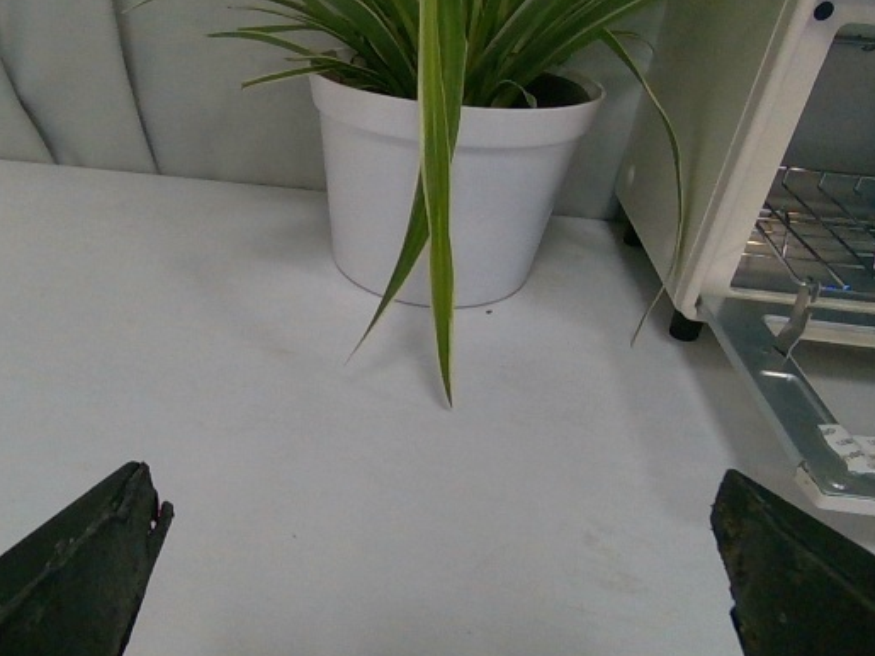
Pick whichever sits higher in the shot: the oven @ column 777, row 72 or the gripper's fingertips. The oven @ column 777, row 72 is higher in the shot.
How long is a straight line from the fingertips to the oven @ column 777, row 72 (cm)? Distance is 31.5 centimetres.
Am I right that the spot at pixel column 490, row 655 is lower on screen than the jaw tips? Yes.
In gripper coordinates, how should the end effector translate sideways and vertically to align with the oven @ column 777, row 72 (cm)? It's 18.1 centimetres to the right and 3.1 centimetres up.
